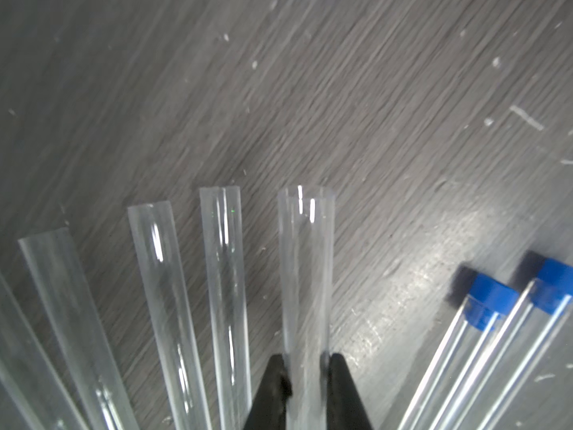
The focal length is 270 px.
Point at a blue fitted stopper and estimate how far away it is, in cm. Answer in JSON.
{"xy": [493, 298], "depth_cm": 11.0}
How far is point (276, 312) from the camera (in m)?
0.123
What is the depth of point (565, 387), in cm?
13.0
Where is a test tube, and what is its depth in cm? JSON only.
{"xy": [151, 218], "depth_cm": 11.6}
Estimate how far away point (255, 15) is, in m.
0.103
